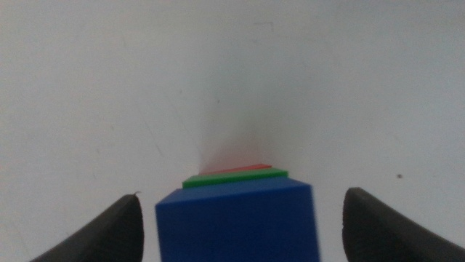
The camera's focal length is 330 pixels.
- whats the distance to the blue cube at (x=243, y=221) from the gripper fingers
- 0.008 meters.
